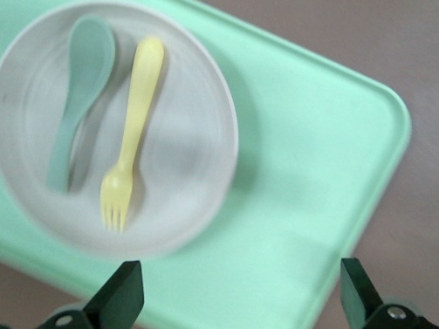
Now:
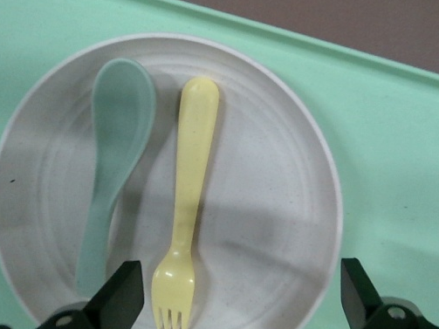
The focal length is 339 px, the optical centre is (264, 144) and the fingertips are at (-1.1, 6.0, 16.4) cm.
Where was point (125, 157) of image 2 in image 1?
[90, 91]
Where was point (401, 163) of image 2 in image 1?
[296, 122]
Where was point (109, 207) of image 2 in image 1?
[74, 127]
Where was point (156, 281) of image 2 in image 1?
[104, 186]
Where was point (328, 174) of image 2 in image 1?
[231, 119]
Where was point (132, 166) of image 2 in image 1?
[94, 98]
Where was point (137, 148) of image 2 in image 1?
[99, 85]
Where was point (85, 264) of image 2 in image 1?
[54, 168]
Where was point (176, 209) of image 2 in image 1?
[124, 136]
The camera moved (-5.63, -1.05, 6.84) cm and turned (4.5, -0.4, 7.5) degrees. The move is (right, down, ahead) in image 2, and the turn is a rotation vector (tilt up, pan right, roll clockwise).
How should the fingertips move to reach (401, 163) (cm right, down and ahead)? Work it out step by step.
Same point in image 1: (296, 122)
Lens distortion: small
Without the rotation = (296, 122) rotated by (-4.5, 0.4, -7.5) degrees = (297, 144)
Shift in x = 297 - 401 = -104 px
Pixels from centre = 297 - 264 = 33 px
Depth = (focal length × move right - pixels from centre × move ahead) / shift = (339 × (-5.63) - 33 × 6.84) / (-104) = (-1908.57 - 225.72) / (-104) = -2134.29 / (-104) = 20.5 cm
Right of the camera = (x - centre x) × depth / focal length = (401 - 264) × 20.5 / 339 = 8.3 cm
Down from the camera = (y - centre y) × depth / focal length = (163 - 144) × 20.5 / 339 = 1.1 cm
Offset = (right, down, depth) - fingertips = (8.3, 1.1, 20.5) - (-1.1, 6.0, 16.4) = (9.4, -4.9, 4.1) cm
Between the fingers? no
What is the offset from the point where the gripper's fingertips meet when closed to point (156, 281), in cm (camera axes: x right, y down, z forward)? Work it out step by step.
Same point in image 1: (104, 186)
Lens distortion: small
Without the rotation = (104, 186) rotated by (-4.5, 0.4, -7.5) degrees = (113, 234)
Shift in y = 234 - 281 = -47 px
Pixels from centre = 234 - 144 = 90 px
Depth = (focal length × move down - pixels from centre × move ahead) / shift = (339 × (-1.05) - 90 × 6.84) / (-47) = (-355.95 - 615.6) / (-47) = -971.55 / (-47) = 20.7 cm
Right of the camera = (x - centre x) × depth / focal length = (156 - 264) × 20.7 / 339 = -6.6 cm
Down from the camera = (y - centre y) × depth / focal length = (281 - 144) × 20.7 / 339 = 8.4 cm
Offset = (right, down, depth) - fingertips = (-6.6, 8.4, 20.7) - (-1.1, 6.0, 16.4) = (-5.5, 2.4, 4.3) cm
Between the fingers? no
